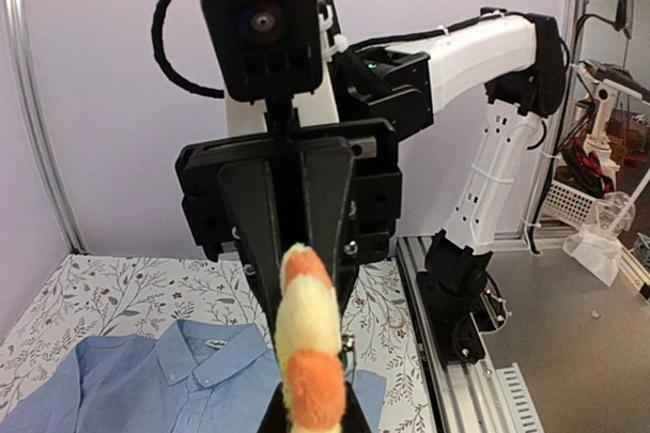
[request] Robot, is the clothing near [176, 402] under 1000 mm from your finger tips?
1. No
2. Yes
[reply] 2. Yes
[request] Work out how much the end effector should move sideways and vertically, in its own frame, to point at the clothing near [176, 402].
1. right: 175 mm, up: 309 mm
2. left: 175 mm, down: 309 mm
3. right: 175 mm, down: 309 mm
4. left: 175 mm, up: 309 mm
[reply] 2. left: 175 mm, down: 309 mm
